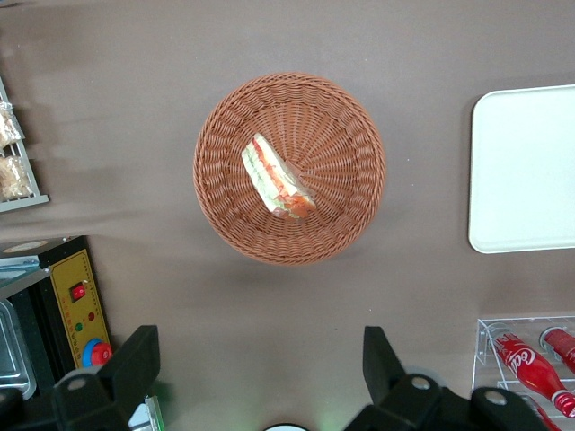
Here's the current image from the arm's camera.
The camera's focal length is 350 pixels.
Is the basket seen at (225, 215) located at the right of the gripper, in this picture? No
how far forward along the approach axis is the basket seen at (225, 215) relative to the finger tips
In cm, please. 41.1
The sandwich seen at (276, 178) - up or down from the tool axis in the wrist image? up
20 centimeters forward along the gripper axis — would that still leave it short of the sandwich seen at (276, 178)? Yes
